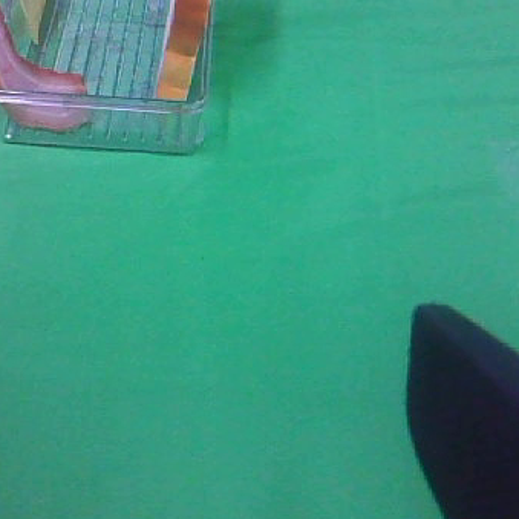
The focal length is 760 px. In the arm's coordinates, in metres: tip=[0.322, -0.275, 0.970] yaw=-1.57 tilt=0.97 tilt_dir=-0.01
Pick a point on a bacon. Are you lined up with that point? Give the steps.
Bacon: at (6, 69)
Where the gripper would land if lowered straight down: below the image
Offset right in the image: about -0.090 m
Offset up in the image: about 0.264 m
Image right, in the arm's axes = (cos(yaw), sin(yaw)) = (cos(-1.57), sin(-1.57)) = (0.001, -1.000)
Image up, in the arm's axes = (-sin(yaw), cos(yaw)) = (1.000, 0.001)
Move = offset right * image right + offset up * image up = -0.090 * (0.001, -1.000) + 0.264 * (1.000, 0.001) = (0.264, 0.090) m
Goal = tip + move = (0.322, -0.275) + (0.264, 0.090) = (0.586, -0.185) m
Length of the move = sqrt(0.264^2 + 0.090^2) = 0.279 m
Lined up (within 0.02 m)? 0.279 >= 0.02, so no
